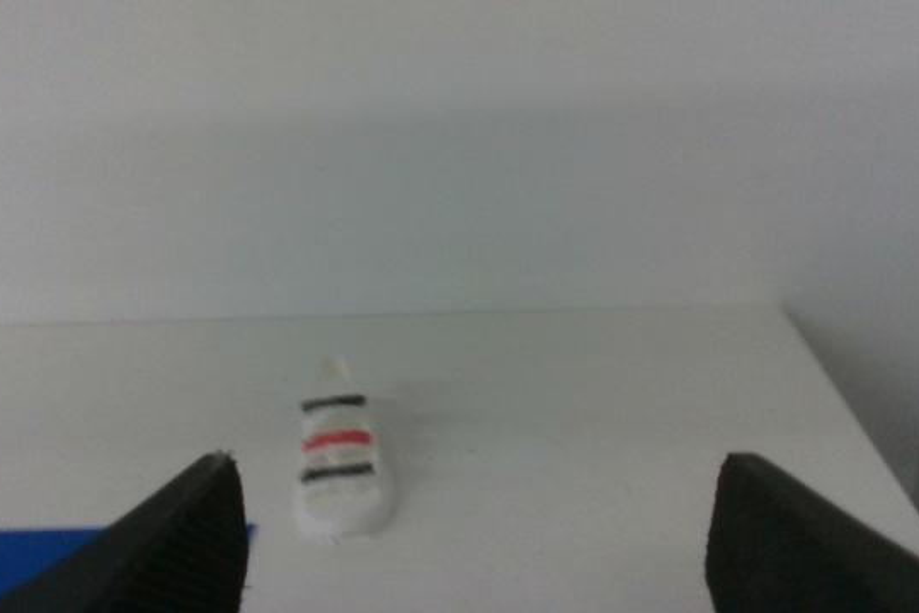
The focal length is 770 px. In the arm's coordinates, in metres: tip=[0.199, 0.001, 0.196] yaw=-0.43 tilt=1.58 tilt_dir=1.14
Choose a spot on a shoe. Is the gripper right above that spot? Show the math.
Shoe: pixel (344, 472)
Where the gripper would land: below the picture
Error right in the picture ≈ -0.068 m
Error up in the picture ≈ 0.292 m
Picture right, in the arm's axes = (cos(yaw), sin(yaw)) = (cos(-0.43), sin(-0.43)) = (0.909, -0.417)
Picture up, in the arm's axes = (-sin(yaw), cos(yaw)) = (0.417, 0.909)
Move = error right × picture right + error up × picture up = -0.068 × (0.909, -0.417) + 0.292 × (0.417, 0.909) = (0.060, 0.294) m
Target = tip + move = (0.199, 0.001) + (0.060, 0.294) = (0.259, 0.295) m
Length of the move = √(0.060² + 0.294²) = 0.300 m
Lined up (within 0.02 m)? 0.300 ≥ 0.02, so no
